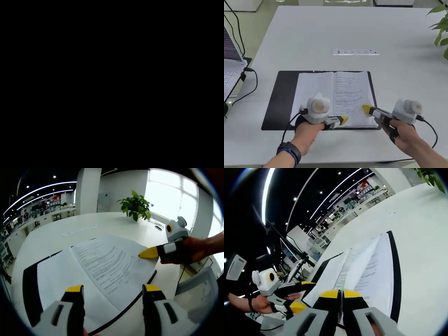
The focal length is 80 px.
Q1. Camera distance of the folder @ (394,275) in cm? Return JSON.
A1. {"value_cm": 12.7}

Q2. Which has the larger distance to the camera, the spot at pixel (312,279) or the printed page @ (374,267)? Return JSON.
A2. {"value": "spot at pixel (312,279)"}

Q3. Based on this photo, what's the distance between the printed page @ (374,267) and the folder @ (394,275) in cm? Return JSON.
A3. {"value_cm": 6.4}

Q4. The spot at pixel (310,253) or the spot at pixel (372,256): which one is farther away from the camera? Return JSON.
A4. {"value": "spot at pixel (310,253)"}

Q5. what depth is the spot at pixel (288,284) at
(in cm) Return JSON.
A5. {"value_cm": 21.8}

